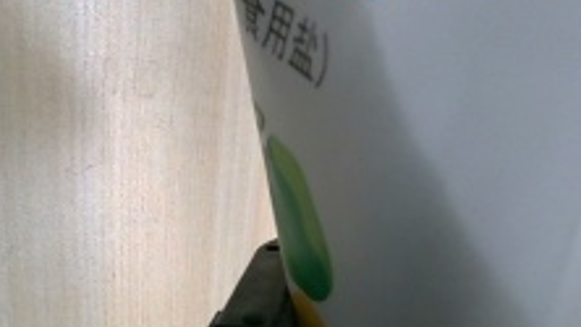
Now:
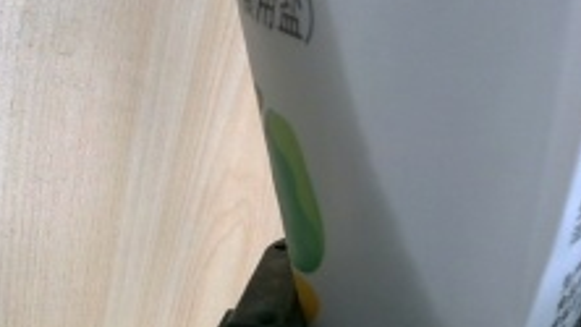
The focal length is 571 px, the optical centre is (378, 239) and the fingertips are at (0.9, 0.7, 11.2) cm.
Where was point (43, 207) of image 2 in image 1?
[139, 249]
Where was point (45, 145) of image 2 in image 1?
[136, 187]
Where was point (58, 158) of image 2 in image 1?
[150, 199]
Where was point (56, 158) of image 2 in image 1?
[147, 199]
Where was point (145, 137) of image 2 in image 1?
[228, 169]
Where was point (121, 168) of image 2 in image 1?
[209, 203]
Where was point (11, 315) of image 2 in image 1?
out of view
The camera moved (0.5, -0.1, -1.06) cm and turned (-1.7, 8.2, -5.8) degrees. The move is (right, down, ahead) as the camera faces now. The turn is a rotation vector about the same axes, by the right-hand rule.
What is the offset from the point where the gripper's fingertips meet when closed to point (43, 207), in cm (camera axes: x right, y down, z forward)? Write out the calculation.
Same point in image 1: (139, 249)
Lens distortion: small
Without the rotation = (139, 249) rotated by (1.7, -8.2, 5.8) degrees = (37, 202)
Shift in x = 37 - 43 = -6 px, too small to triangulate
Depth ≈ 19.6 cm
Right of the camera = (x - centre x) × depth / focal length = (43 - 378) × 19.6 / 571 = -11.5 cm
Down from the camera = (y - centre y) × depth / focal length = (207 - 239) × 19.6 / 571 = -1.1 cm
From the fingertips = (right, down, depth) - fingertips = (-11.5, -1.1, 19.6) - (0.9, 0.7, 11.2) = (-12.4, -1.8, 8.4) cm
Would closing now pinch that exact spot? no
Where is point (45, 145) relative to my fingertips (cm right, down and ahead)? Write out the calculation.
Same point in image 1: (136, 187)
Lens distortion: small, but there's too little parallax to triangulate reliably
Depth ≈ 18.7 cm
Right of the camera = (x - centre x) × depth / focal length = (45 - 378) × 18.7 / 571 = -10.9 cm
Down from the camera = (y - centre y) × depth / focal length = (145 - 239) × 18.7 / 571 = -3.1 cm
From the fingertips = (right, down, depth) - fingertips = (-10.9, -3.1, 18.7) - (0.9, 0.7, 11.2) = (-11.8, -3.8, 7.5) cm
Would closing now pinch that exact spot? no
